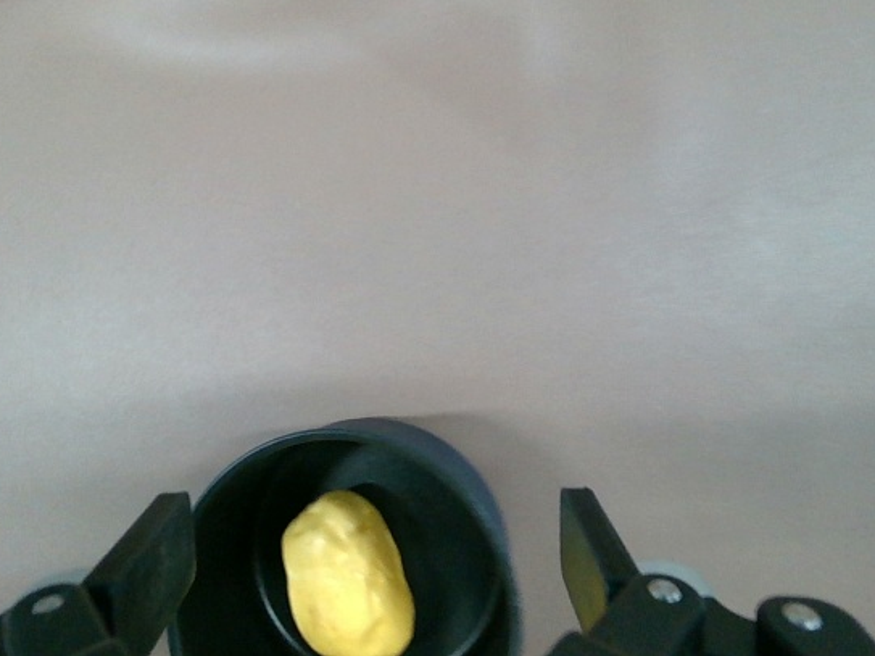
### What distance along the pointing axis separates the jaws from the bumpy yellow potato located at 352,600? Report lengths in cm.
I'd say 13.6 cm.

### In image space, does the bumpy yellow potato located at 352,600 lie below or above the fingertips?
The bumpy yellow potato located at 352,600 appears below the fingertips in the picture.

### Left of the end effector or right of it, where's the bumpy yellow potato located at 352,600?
For the bumpy yellow potato located at 352,600, it's left.

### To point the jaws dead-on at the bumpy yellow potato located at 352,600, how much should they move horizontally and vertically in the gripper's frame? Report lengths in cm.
To center the bumpy yellow potato located at 352,600 on the tool axis, the gripper moves 2.1 cm left and 12.2 cm down.

